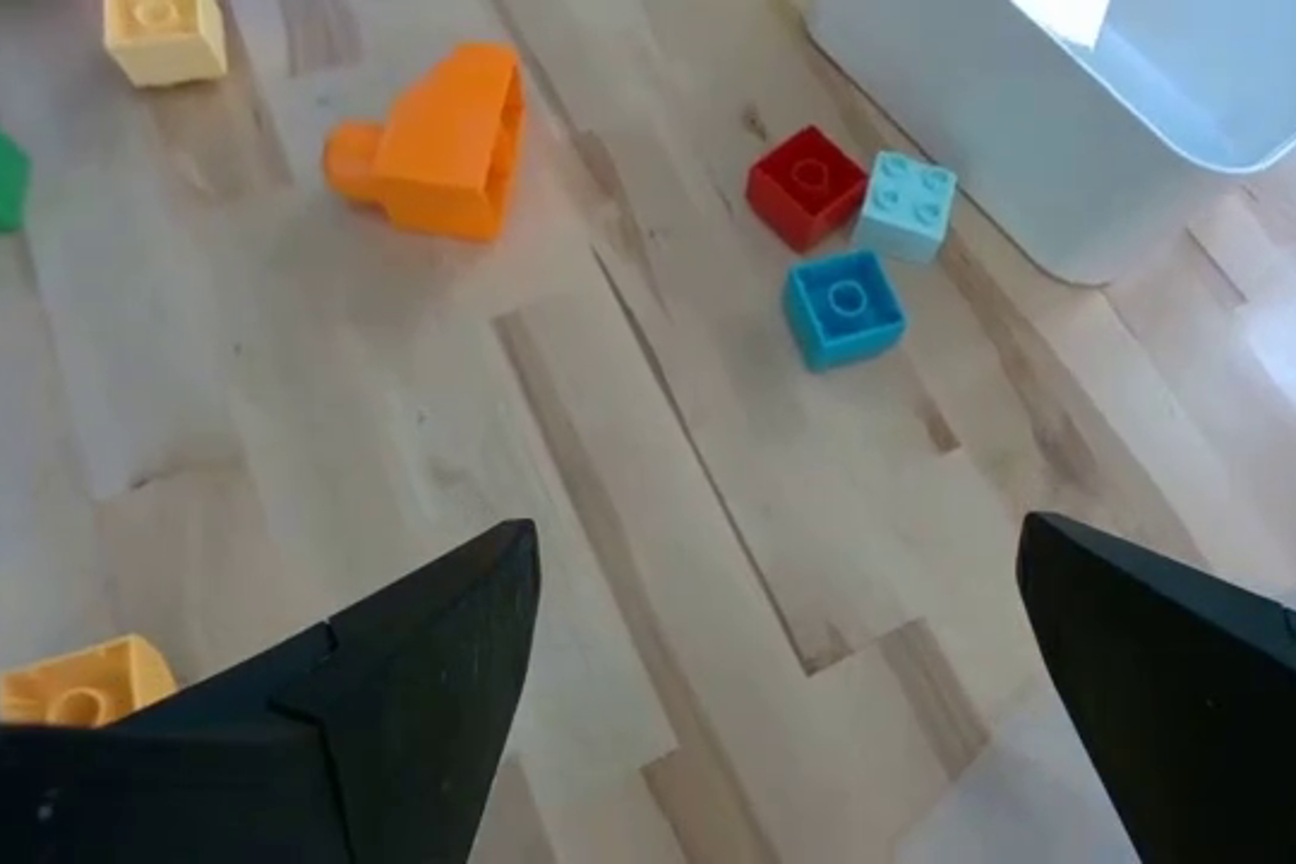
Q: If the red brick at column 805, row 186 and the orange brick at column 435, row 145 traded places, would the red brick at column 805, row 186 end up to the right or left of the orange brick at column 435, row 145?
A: left
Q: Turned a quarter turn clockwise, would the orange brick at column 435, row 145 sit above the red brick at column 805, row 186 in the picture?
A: yes
